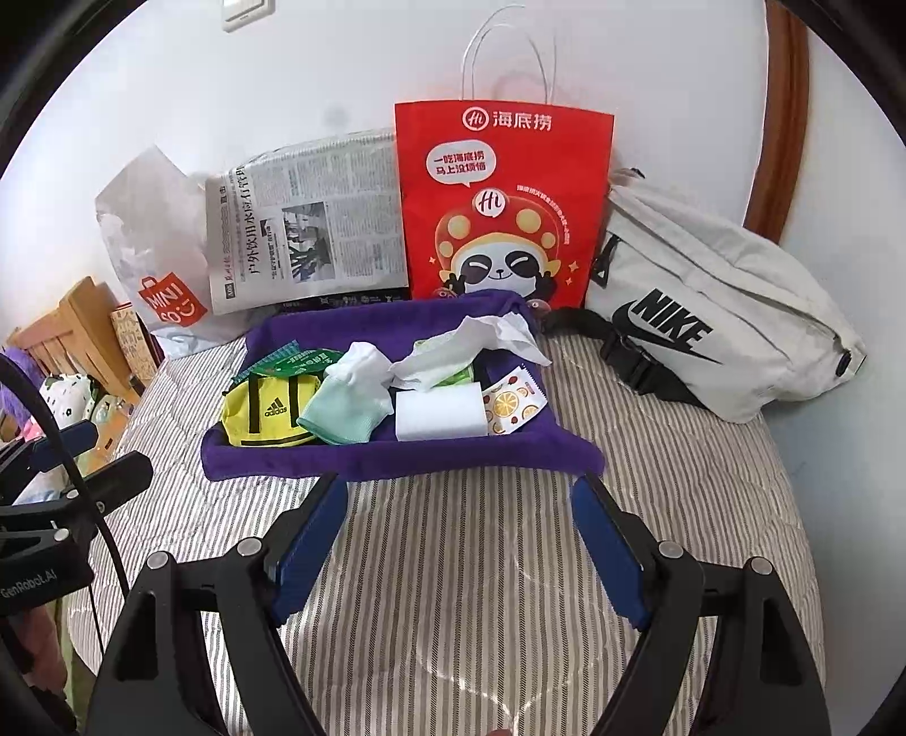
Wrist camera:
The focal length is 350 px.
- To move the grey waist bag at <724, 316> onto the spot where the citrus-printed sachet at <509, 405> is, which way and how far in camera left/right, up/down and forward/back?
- Left: 231 mm; down: 91 mm; forward: 43 mm
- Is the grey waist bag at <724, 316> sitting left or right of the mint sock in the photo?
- Right
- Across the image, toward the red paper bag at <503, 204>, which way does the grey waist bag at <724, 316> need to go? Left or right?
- Left
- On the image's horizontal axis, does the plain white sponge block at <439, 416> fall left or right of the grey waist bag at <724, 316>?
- Left
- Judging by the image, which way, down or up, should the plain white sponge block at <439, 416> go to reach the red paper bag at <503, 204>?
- Up
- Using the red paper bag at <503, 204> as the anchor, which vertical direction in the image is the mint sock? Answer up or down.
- Down
